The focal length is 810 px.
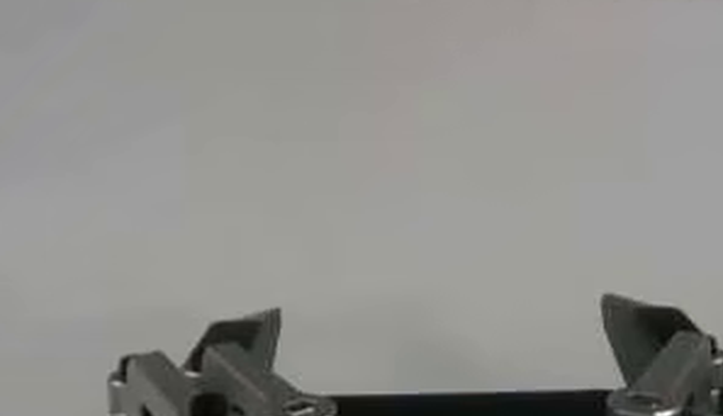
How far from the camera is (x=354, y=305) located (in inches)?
12.67

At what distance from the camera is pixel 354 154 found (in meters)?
0.407

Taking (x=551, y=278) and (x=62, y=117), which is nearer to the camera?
(x=551, y=278)

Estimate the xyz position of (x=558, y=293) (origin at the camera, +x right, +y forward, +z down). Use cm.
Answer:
(8.1, 33.0, 3.5)

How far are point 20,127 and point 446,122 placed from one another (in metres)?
0.218

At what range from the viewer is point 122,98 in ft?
1.455

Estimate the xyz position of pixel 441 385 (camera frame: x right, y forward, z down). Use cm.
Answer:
(2.9, 29.2, 6.3)

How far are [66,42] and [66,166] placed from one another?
0.136 metres

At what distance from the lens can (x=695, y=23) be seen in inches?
21.96

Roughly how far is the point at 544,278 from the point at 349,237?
0.085 meters

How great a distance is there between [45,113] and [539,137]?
25.9cm

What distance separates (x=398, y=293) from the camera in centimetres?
32.8

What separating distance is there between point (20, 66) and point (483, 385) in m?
0.326

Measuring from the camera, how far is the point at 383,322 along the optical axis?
0.315 m

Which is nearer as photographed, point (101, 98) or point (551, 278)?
point (551, 278)

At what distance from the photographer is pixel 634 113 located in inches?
17.74

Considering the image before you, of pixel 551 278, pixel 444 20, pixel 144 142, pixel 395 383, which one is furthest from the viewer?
pixel 444 20

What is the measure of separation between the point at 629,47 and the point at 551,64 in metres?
0.066

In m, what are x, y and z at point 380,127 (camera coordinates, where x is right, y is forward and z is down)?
(0.011, 0.429, -0.043)

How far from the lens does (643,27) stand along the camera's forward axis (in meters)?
0.546

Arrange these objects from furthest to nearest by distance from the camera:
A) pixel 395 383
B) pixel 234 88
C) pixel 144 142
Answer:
1. pixel 234 88
2. pixel 144 142
3. pixel 395 383

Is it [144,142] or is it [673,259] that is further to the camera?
[144,142]

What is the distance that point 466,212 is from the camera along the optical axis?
1.221 ft
